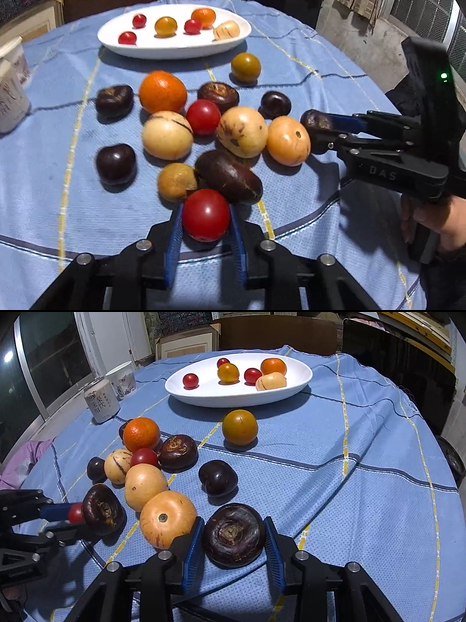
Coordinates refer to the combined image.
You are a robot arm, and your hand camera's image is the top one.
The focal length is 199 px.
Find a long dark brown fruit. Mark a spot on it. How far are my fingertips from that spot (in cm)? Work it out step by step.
Where the fingertips would meet: at (204, 211), depth ≈ 13.1 cm
Long dark brown fruit: at (229, 176), depth ≈ 11.3 cm
Forward = object depth − fingertip depth = 11.3 − 13.1 = -1.8 cm
Right of the fingertips ≈ 1.4 cm
Down from the fingertips ≈ -2.5 cm
Total distance = √(forward² + right² + down²) = √((-1.8)² + 1.4² + (-2.5)²) = 3.4 cm
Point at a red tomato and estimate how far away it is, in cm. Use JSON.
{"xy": [206, 215], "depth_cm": 10.3}
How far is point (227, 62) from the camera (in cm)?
25.5
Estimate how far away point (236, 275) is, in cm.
11.5
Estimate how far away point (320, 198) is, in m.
0.149
